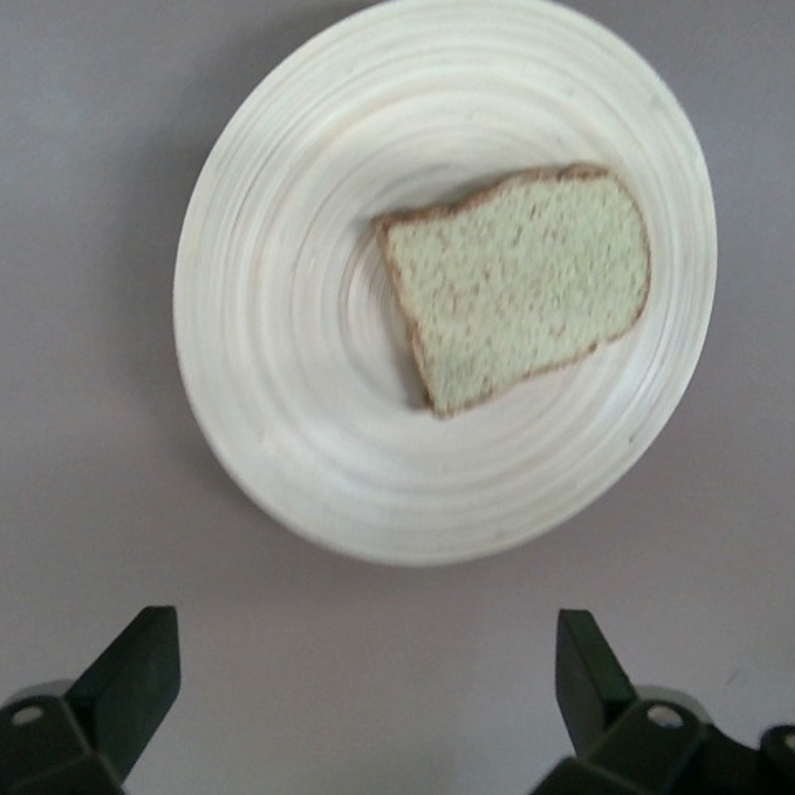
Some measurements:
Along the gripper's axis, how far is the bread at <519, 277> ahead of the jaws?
7.9 in

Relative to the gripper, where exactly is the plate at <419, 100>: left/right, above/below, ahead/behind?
right: 0.6 in, up: 7.8 in, forward: 6.6 in

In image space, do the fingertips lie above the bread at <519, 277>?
no

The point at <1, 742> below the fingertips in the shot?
yes

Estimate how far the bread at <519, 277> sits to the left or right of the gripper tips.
right: 2.8 in

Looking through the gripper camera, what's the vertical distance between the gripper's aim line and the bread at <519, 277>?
up: 4.5 in

